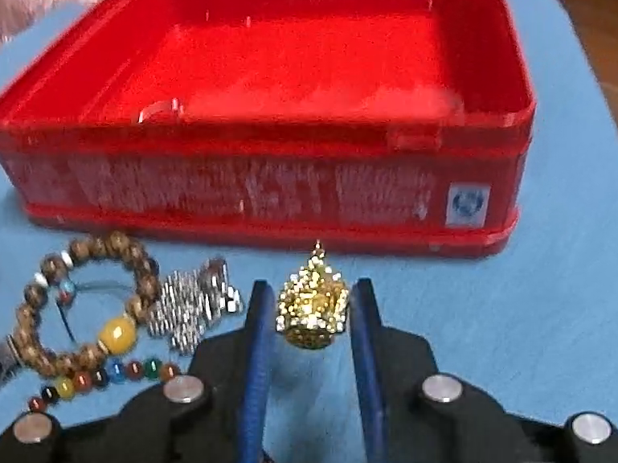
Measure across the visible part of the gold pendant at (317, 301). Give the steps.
Real size ≈ 2.3 cm
Edges: (288, 340), (340, 273)
Size in the image = √((340 − 288)² + (340 − 273)²) = 85 px
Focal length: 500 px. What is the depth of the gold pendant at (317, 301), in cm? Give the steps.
Distance = focal length × real size / size in the image = 500 × 2.3 / 85 = 13.5 cm
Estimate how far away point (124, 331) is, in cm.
17.9
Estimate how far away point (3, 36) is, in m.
1.087
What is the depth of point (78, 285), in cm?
21.0
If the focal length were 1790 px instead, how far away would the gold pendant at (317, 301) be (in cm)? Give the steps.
Distance = focal length × real size / size in the image = 1790 × 2.3 / 85 = 48.4 cm
